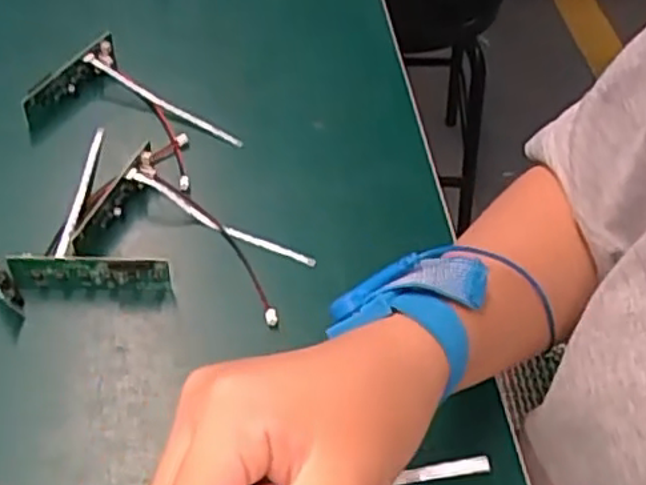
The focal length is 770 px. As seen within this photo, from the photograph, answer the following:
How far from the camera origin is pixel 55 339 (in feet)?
1.28

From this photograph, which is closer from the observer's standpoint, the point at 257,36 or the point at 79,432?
the point at 79,432

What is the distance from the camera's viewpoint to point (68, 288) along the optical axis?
40.8cm

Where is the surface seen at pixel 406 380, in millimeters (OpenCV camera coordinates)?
(27, 45, 249)

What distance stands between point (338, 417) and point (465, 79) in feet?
3.88

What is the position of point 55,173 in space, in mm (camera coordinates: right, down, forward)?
(-170, -44, 487)

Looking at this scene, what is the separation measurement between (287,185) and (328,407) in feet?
0.80

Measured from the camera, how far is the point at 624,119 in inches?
13.20

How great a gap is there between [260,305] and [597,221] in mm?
172

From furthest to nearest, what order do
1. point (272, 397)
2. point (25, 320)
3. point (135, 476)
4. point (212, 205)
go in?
point (212, 205) → point (25, 320) → point (135, 476) → point (272, 397)

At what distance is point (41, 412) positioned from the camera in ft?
1.19

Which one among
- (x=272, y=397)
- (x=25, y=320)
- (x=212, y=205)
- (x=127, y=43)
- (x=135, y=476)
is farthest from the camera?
(x=127, y=43)

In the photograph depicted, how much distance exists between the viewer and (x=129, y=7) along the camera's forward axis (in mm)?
552

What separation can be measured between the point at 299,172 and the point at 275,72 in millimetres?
95

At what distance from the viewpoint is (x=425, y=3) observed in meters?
0.98

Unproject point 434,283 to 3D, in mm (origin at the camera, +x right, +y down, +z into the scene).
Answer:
(41, 15, 286)

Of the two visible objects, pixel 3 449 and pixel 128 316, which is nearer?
pixel 3 449

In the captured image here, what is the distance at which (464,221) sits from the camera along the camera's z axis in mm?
1267

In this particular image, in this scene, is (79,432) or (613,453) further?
(79,432)

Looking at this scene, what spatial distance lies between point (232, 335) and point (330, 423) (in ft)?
0.58

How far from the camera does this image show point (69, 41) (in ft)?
1.74

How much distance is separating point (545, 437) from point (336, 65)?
0.978 feet

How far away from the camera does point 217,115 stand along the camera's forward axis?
49.5 cm
